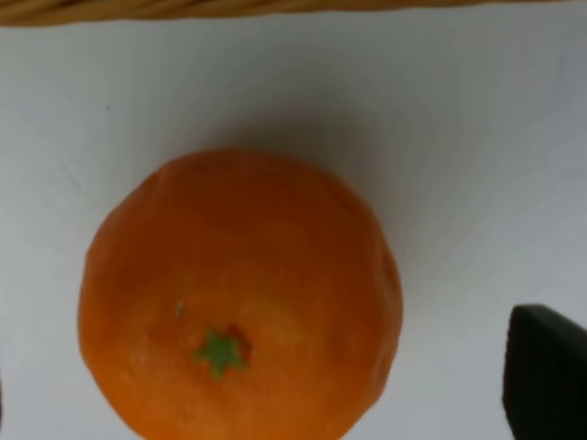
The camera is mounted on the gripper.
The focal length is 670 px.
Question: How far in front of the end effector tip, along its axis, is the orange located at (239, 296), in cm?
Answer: 1.8 centimetres

